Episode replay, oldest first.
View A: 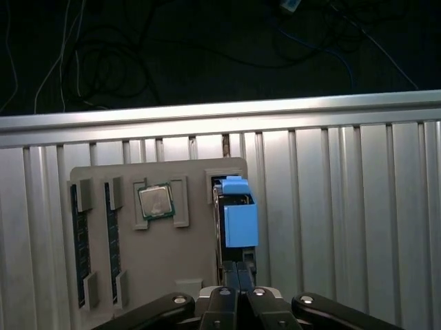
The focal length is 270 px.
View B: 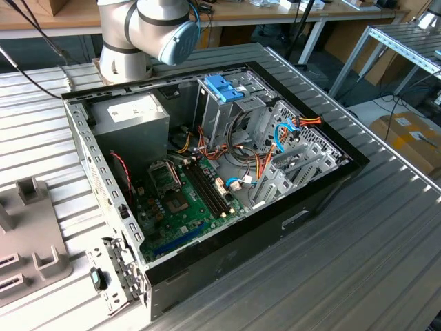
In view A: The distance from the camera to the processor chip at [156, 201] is 31 cm.
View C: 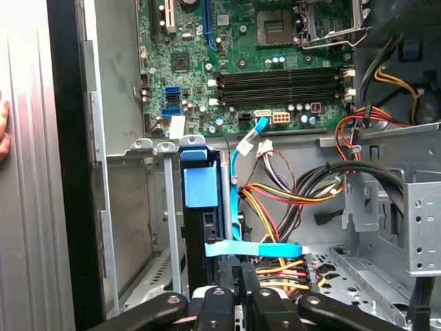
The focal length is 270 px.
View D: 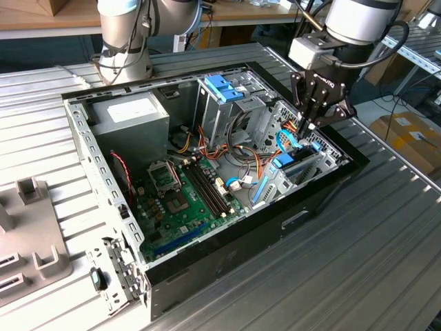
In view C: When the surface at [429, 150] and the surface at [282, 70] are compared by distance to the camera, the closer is the surface at [429, 150].
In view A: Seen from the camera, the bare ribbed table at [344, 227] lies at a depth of 33 cm.
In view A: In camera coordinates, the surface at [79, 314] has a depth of 33 cm.
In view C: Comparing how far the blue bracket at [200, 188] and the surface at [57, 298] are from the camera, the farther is the surface at [57, 298].
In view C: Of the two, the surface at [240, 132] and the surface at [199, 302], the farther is the surface at [240, 132].
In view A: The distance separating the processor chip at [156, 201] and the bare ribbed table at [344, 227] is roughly 23 cm.
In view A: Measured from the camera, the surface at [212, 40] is 112 cm away.
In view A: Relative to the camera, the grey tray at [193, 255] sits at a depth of 32 cm.
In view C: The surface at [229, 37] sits 31 cm from the camera.
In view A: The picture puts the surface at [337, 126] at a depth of 33 cm.
